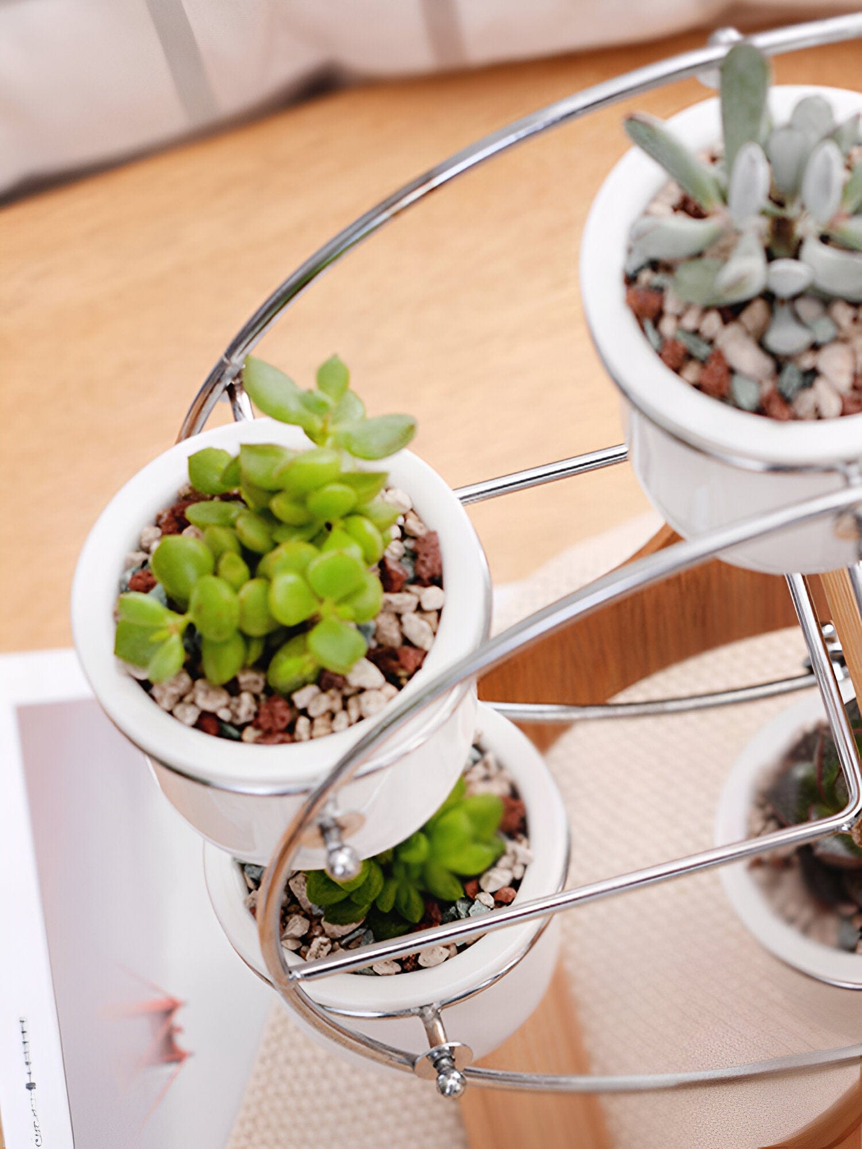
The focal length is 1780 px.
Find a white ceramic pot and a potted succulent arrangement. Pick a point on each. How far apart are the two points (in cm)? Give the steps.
White ceramic pot: at (265, 773), depth ≈ 31.4 cm
Potted succulent arrangement: at (286, 615), depth ≈ 30.4 cm
Difference in the image plane ≈ 2.8 cm
Depth difference = 31.4 - 30.4 = 1.0 cm
Total distance = √(difference in the image plane² + depth difference²) = √(2.8² + 1.0²) = 3.0 cm
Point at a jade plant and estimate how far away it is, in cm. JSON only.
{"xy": [273, 544], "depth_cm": 32.2}
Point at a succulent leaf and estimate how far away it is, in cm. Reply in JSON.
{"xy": [742, 99], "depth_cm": 29.7}
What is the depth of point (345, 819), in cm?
32.5
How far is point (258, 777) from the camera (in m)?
0.314
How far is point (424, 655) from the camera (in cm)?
32.6
